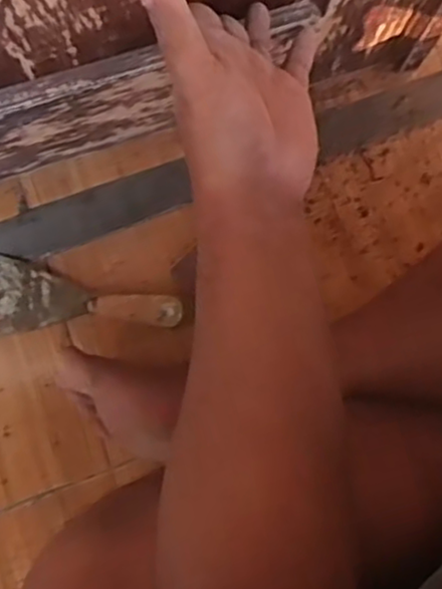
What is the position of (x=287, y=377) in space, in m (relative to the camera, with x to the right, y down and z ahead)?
(0.033, 0.041, 0.359)

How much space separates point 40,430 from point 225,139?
34.5 centimetres

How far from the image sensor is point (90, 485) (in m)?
0.579

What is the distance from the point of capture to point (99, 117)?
1.789 feet

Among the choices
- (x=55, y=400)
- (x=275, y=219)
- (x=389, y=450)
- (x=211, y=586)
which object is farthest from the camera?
(x=55, y=400)

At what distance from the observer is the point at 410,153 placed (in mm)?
637

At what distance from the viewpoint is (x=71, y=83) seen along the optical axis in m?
0.481

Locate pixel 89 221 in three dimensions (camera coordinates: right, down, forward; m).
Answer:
(-0.111, -0.062, 0.591)

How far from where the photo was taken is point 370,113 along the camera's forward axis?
0.633m

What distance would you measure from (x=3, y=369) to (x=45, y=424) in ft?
0.188

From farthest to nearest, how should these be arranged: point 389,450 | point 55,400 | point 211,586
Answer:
point 55,400, point 389,450, point 211,586

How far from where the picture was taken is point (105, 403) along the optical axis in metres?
0.544

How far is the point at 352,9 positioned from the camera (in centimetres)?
50.1

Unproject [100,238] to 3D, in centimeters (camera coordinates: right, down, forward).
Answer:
(-10.2, -4.8, 59.4)

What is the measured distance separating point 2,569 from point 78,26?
16.59 inches

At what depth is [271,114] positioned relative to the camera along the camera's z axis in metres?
0.376

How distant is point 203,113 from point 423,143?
36.2cm

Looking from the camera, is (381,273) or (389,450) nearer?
(389,450)

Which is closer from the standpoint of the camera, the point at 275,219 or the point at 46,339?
the point at 275,219

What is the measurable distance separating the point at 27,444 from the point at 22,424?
16mm

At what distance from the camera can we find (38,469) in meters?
0.589

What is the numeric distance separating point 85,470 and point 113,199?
228 millimetres
